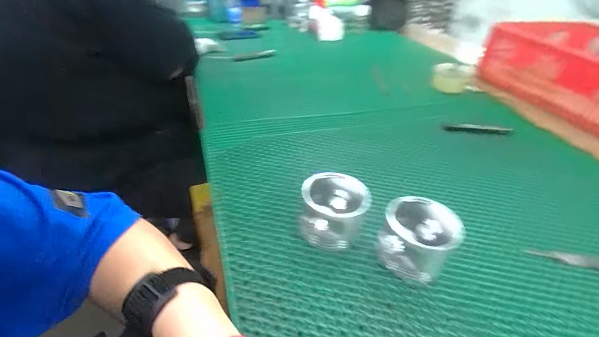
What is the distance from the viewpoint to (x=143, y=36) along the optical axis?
715 millimetres

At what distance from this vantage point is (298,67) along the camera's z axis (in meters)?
1.094

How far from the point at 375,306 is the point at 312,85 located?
3.183ft

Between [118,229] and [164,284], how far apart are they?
2.87 inches

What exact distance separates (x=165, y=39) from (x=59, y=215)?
61.0 centimetres

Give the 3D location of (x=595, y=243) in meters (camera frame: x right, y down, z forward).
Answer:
(0.514, 0.130, 0.537)

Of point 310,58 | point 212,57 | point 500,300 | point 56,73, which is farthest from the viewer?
point 310,58

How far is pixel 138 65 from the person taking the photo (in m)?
0.736

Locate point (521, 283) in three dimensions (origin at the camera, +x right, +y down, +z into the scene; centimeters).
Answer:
(26.4, 13.7, 36.7)

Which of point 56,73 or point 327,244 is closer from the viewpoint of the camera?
point 327,244

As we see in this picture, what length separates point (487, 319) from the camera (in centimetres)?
33.0

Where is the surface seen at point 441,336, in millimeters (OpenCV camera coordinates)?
(144, 170, 313)

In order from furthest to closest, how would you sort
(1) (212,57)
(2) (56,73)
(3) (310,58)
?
(3) (310,58) → (1) (212,57) → (2) (56,73)

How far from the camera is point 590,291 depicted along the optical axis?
0.359 metres

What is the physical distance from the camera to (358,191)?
0.401 m

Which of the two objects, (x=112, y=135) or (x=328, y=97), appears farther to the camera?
(x=328, y=97)

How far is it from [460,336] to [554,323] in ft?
0.361

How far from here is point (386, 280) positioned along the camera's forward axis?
0.363 metres

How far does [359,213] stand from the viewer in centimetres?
36.0

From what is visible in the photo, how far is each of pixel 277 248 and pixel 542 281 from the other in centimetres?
32.0

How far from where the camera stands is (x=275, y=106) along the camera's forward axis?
120.4 centimetres

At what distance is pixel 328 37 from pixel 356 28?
11.8 centimetres

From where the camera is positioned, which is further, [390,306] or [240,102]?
[240,102]
